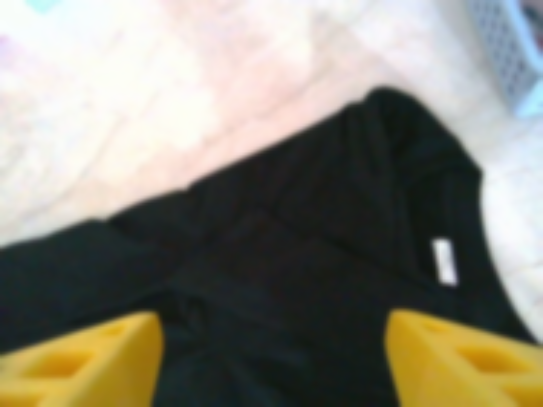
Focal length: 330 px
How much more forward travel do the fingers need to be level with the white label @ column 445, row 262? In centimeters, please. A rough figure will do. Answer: 13
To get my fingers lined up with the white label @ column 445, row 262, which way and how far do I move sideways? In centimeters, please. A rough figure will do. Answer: right: 13
